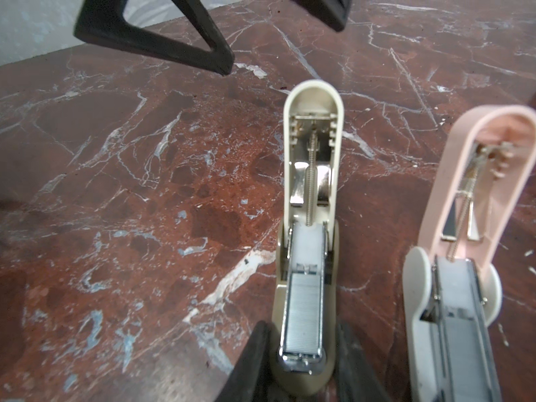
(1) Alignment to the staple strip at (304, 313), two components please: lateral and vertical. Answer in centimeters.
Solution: right 0.3, up 1.5
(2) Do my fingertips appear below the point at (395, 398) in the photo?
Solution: no
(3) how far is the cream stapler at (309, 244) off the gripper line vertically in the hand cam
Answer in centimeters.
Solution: up 2.9
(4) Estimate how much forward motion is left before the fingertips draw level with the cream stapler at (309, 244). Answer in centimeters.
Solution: 1.7
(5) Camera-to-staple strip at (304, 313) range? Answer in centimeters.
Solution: 8.4
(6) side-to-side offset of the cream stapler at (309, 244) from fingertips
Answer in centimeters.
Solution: right 0.6
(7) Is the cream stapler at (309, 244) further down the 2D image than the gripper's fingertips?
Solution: no
